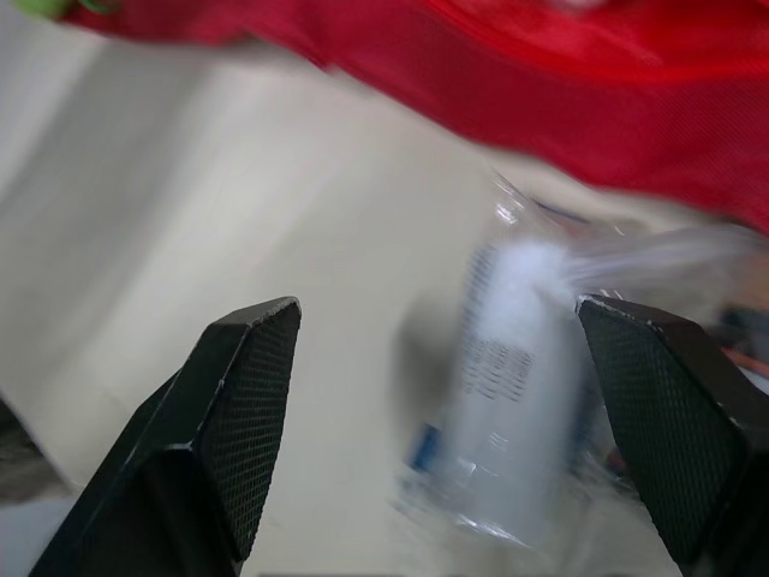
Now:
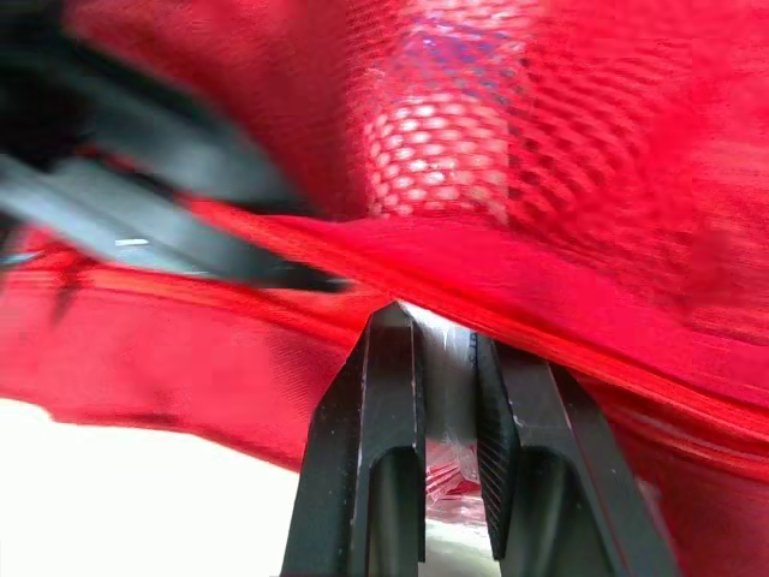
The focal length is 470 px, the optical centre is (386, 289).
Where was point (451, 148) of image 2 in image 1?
out of view
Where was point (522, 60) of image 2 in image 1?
out of view
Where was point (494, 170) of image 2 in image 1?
out of view
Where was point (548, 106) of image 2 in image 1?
out of view
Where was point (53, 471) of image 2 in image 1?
[221, 215]
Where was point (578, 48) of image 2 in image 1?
out of view
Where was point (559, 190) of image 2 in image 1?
out of view
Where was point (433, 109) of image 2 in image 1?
out of view
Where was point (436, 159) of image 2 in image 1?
out of view
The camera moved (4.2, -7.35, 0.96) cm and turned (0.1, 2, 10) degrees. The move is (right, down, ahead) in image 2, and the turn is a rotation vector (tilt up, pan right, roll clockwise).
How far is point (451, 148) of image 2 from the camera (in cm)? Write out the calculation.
Same point in image 1: out of view, so can't triangulate
Depth ≈ 9.6 cm
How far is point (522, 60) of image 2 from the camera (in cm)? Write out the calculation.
Same point in image 1: out of view, so can't triangulate
Depth ≈ 10.4 cm
